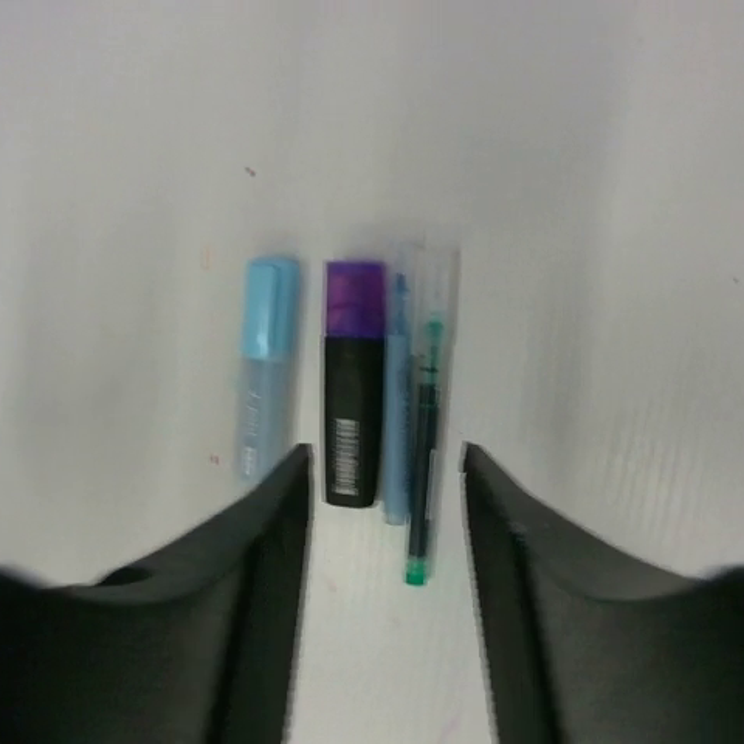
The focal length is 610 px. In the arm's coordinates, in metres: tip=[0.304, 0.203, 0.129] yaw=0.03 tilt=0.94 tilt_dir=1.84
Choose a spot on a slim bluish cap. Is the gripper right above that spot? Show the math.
Slim bluish cap: pixel (265, 334)
Spot straight below the gripper: (472, 432)
Gap right in the picture ≈ -0.087 m
Gap up in the picture ≈ 0.044 m
Picture right, in the arm's axes = (cos(yaw), sin(yaw)) = (cos(0.03), sin(0.03)) = (1.000, 0.030)
Picture up, in the arm's axes = (-sin(yaw), cos(yaw)) = (-0.030, 1.000)
Move = gap right · picture right + gap up · picture up = -0.087 · (1.000, 0.030) + 0.044 · (-0.030, 1.000) = (-0.088, 0.041) m
New position = tip + move = (0.304, 0.203) + (-0.088, 0.041) = (0.216, 0.244) m
Distance to move = √((-0.088)² + 0.041²) = 0.097 m
Lined up (within 0.02 m)? 0.097 ≥ 0.02, so no
